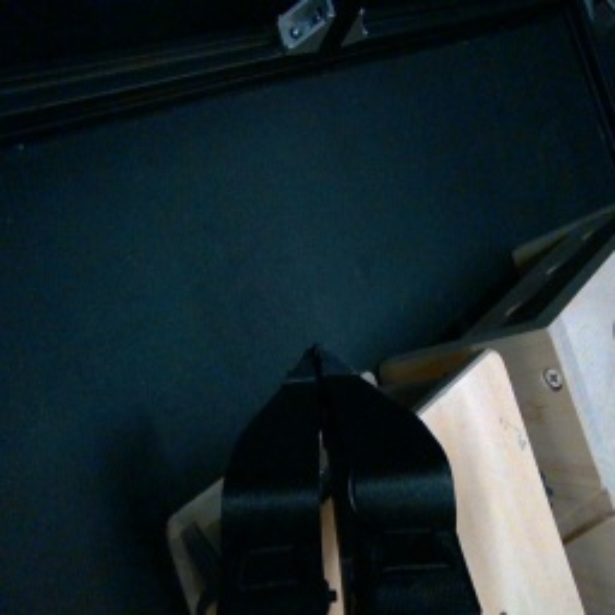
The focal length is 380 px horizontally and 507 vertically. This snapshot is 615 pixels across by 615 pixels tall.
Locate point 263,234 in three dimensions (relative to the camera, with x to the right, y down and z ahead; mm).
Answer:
(-24, -36, 237)

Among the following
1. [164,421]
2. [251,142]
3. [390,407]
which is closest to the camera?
[390,407]

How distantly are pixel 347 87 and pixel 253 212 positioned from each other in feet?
0.372

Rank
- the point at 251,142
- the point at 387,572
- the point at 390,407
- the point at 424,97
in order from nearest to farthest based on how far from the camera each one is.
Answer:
the point at 387,572 < the point at 390,407 < the point at 251,142 < the point at 424,97

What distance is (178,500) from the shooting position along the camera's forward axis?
0.197m

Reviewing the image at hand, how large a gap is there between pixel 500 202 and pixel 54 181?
35.0cm

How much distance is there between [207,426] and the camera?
0.208 metres

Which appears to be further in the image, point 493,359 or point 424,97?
point 424,97

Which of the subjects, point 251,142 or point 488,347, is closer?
point 488,347

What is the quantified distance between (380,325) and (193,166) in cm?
14.8

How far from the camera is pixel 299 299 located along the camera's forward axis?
0.242 m

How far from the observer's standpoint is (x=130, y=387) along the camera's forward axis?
194 mm

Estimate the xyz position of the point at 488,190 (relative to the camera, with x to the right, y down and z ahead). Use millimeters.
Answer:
(172, -82, 340)

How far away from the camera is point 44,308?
18.2 centimetres

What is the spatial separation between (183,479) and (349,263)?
14.8cm

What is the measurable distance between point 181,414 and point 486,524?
15.2 centimetres

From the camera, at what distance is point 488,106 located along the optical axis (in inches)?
14.02

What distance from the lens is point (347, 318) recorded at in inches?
10.08

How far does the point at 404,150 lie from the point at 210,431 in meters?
0.219

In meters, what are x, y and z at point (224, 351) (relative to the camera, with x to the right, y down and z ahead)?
(-0.044, 0.018, 0.217)

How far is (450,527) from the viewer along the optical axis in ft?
0.233

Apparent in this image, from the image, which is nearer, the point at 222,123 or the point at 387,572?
the point at 387,572

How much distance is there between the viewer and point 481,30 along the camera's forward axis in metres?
0.359
